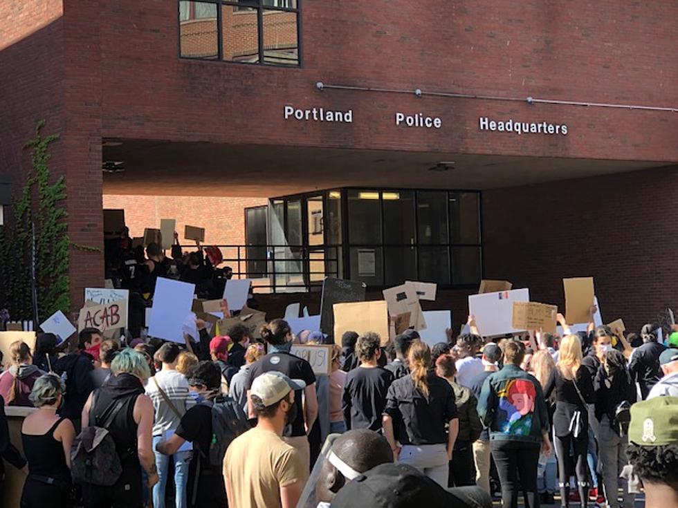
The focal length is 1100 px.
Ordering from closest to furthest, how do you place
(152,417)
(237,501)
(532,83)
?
(237,501) → (152,417) → (532,83)

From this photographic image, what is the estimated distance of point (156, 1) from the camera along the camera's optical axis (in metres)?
17.8

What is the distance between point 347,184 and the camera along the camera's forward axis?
1062 inches

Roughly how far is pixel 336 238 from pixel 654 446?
965 inches

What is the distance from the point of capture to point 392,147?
2000 cm

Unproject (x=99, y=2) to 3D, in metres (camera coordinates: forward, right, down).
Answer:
(17.27, -3.75, -3.94)

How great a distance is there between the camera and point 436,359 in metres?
10.2

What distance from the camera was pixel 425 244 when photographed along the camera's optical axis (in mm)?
28922

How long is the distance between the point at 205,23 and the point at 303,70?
1872mm

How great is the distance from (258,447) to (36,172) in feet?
42.6

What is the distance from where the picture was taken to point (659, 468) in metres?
3.30

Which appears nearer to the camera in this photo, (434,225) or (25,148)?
(25,148)

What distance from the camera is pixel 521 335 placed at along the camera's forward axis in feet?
52.7

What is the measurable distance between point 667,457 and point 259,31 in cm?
1642

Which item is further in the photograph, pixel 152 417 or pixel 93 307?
pixel 93 307

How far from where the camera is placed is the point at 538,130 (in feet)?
71.4

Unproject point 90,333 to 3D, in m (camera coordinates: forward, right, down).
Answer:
(10.91, -2.45, 0.79)

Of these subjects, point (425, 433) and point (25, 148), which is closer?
point (425, 433)

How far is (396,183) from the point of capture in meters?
27.4

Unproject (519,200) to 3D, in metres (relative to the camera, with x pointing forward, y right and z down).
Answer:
(29.00, 4.74, -1.40)

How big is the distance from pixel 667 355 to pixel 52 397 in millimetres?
4767

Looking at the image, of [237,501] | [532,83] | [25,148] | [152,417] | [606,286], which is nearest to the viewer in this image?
[237,501]

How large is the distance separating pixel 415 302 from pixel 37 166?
6426 mm
